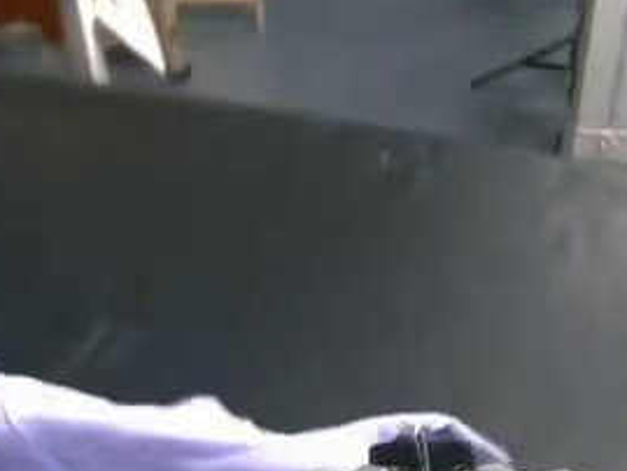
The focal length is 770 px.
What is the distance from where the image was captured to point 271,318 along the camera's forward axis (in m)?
0.400

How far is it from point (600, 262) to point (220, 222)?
0.224m

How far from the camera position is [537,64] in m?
2.286

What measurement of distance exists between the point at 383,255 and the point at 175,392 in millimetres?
142

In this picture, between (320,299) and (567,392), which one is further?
(320,299)

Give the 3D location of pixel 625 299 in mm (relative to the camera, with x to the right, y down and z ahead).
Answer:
(168, 34, 397)

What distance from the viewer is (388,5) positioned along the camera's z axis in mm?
2933

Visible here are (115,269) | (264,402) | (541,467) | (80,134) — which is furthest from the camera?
(80,134)

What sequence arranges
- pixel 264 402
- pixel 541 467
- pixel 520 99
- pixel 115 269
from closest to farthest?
pixel 541 467 → pixel 264 402 → pixel 115 269 → pixel 520 99

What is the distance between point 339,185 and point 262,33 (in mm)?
2345

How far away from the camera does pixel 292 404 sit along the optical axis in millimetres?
352

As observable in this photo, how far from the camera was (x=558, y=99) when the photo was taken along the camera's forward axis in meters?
2.282

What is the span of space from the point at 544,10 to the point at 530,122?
0.891 m

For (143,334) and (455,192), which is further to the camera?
(455,192)

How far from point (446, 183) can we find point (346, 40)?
228.0cm

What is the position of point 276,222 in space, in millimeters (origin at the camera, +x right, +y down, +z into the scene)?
(-21, -7, 466)

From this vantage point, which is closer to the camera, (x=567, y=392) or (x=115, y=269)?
(x=567, y=392)

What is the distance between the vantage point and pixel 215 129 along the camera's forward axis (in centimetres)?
56.0

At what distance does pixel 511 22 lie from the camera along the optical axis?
278.5 centimetres

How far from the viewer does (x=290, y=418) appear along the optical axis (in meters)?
0.346

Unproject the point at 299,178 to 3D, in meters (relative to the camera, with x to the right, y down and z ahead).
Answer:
(-0.008, -0.037, 0.506)

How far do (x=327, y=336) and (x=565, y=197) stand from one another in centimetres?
19.2

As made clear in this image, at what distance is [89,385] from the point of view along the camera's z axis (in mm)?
369
